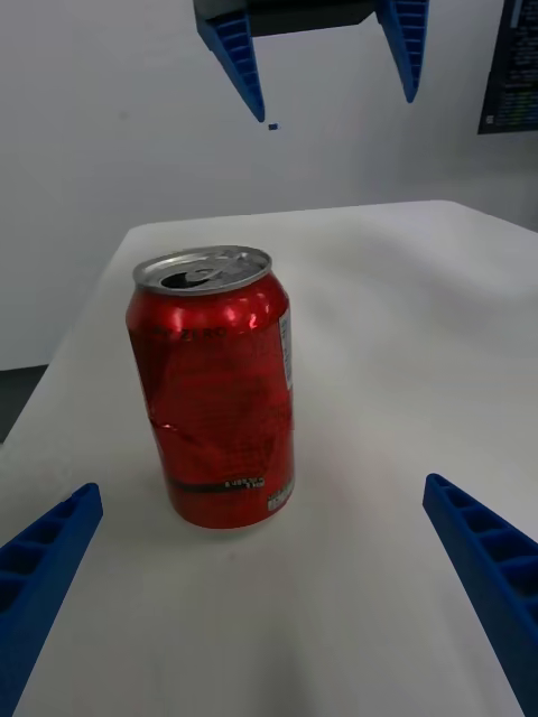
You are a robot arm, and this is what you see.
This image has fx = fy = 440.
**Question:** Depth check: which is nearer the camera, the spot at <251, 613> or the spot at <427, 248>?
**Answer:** The closer one is the spot at <251, 613>.

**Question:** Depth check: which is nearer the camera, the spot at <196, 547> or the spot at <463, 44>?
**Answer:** The closer one is the spot at <196, 547>.

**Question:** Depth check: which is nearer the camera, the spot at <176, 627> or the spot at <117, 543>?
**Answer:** The closer one is the spot at <176, 627>.

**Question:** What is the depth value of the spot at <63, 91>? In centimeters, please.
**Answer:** That's 132.2 centimetres.

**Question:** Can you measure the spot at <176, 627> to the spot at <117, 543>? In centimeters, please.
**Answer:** Somewhere around 5.2 centimetres.

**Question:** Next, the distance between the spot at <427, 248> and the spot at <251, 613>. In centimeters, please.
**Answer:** roughly 54.9 centimetres

